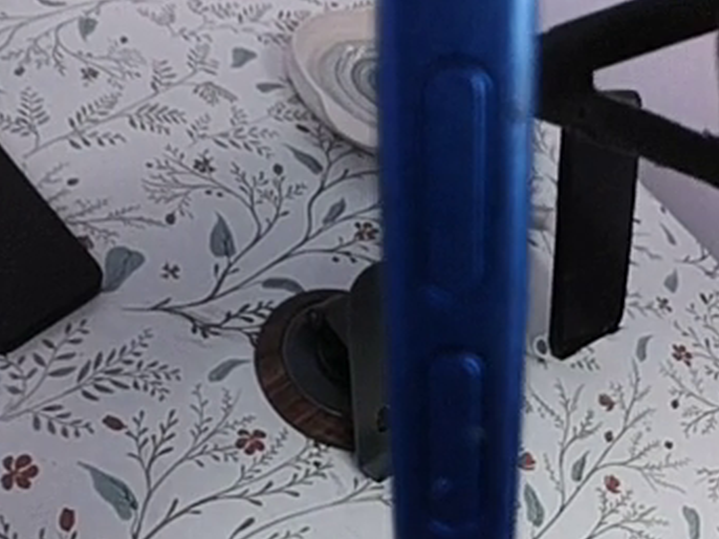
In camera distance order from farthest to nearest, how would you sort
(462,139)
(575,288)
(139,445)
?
(575,288)
(139,445)
(462,139)

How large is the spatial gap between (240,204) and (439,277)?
37.4cm

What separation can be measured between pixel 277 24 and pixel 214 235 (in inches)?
9.94

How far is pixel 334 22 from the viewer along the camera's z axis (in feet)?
1.828

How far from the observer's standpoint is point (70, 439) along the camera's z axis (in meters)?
0.284

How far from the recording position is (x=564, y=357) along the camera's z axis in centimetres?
38.7

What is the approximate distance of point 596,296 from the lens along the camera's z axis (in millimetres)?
393

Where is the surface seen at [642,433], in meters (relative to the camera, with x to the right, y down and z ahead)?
(0.169, 0.097, 0.397)

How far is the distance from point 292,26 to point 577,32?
18.54 inches

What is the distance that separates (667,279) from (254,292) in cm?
32.5

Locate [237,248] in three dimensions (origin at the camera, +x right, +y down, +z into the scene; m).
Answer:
(-0.066, -0.012, 0.389)

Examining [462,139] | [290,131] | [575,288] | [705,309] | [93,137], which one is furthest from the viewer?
[705,309]

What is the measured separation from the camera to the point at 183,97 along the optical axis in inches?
18.14

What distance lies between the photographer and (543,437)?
0.370m

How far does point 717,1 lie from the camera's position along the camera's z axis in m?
0.128

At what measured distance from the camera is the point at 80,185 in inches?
15.01

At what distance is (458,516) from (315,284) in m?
0.340

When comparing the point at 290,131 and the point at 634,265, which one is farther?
the point at 634,265

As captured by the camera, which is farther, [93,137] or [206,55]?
[206,55]

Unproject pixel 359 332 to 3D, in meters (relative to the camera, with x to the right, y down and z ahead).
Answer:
(0.000, 0.025, 0.287)

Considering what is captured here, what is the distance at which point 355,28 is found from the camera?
1.867 feet

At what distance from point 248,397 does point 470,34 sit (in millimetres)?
301

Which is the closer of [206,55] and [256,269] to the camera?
[256,269]
